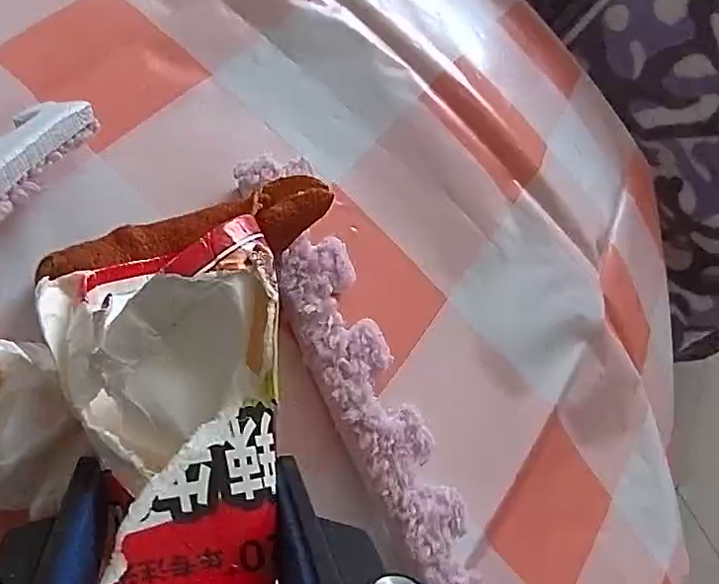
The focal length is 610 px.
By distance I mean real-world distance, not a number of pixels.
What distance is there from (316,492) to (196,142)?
0.11 m

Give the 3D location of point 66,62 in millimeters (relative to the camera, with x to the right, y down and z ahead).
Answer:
(-92, -78, 174)

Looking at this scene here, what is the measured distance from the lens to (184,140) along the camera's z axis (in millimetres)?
184

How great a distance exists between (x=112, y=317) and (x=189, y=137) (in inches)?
3.94

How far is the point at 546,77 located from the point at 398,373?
0.20 m

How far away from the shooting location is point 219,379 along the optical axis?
0.10 m

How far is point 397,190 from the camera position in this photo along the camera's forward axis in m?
0.22

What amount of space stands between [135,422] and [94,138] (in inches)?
4.27

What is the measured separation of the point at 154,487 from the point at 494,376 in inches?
5.68

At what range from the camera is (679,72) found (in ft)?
1.17

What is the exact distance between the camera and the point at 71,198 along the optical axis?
0.523 ft

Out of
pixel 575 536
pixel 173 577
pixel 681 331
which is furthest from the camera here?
pixel 681 331

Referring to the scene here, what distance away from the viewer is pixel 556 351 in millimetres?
225

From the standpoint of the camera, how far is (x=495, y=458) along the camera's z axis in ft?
0.65

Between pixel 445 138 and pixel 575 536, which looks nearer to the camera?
pixel 575 536

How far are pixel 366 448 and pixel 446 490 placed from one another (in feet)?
0.13

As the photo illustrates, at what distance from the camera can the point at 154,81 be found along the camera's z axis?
0.19 m

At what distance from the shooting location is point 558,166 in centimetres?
26.9

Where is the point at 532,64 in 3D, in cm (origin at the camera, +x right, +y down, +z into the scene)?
(9.8, -11.8, 30.1)

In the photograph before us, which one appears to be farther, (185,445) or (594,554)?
(594,554)

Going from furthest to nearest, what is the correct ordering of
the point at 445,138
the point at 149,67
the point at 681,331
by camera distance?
the point at 681,331 → the point at 445,138 → the point at 149,67

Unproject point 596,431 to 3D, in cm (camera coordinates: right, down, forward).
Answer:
(9.8, 5.3, 22.9)
